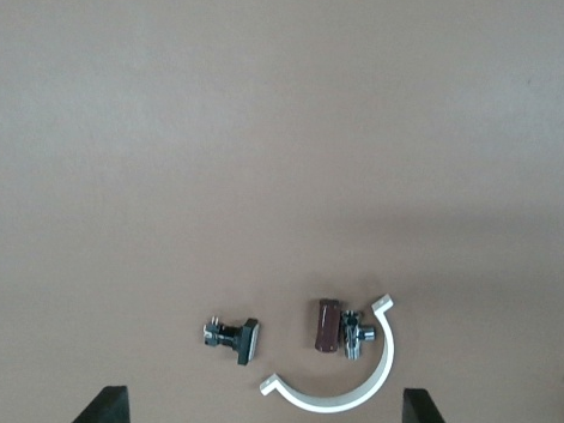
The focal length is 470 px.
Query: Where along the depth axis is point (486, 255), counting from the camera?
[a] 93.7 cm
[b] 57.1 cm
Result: [b] 57.1 cm
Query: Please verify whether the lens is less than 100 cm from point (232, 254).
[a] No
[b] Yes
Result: [b] Yes
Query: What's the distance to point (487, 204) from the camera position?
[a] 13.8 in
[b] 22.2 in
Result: [b] 22.2 in
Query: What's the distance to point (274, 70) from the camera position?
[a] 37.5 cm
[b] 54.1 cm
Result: [b] 54.1 cm
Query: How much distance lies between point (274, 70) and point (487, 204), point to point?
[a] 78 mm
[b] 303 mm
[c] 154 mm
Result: [b] 303 mm
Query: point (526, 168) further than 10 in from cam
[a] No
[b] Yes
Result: [b] Yes
